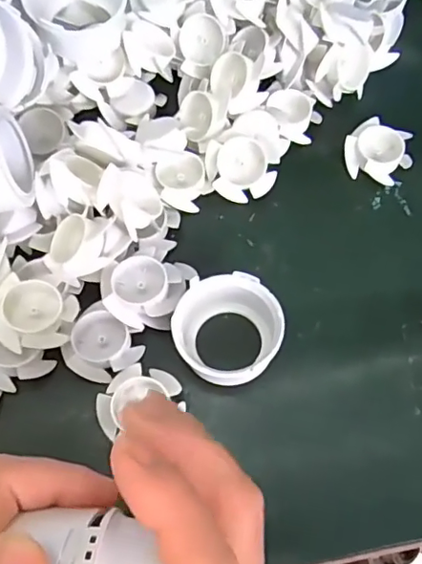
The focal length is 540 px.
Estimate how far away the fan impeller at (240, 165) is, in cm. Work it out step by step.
Edges: (243, 135), (243, 204)
Actual span ~ 4.0 cm
Apparent span = 204 - 135 = 69 px
Distance = focal length * actual span / apparent span = 540 * 4.0 / 69 = 31.3 cm
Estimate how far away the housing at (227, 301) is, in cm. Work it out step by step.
Edges: (235, 271), (234, 386)
Actual span ~ 5.9 cm
Apparent span = sqrt((235 - 234)**2 + (386 - 271)**2) = 115 px
Distance = focal length * actual span / apparent span = 540 * 5.9 / 115 = 27.7 cm
